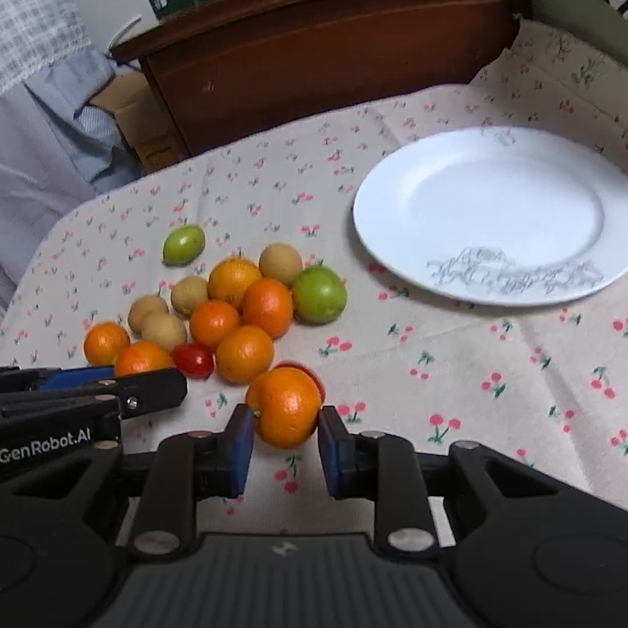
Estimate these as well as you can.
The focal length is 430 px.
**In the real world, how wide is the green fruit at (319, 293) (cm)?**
2.9

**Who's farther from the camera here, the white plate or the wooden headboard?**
wooden headboard

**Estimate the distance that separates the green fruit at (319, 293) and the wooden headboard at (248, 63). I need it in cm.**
34.9

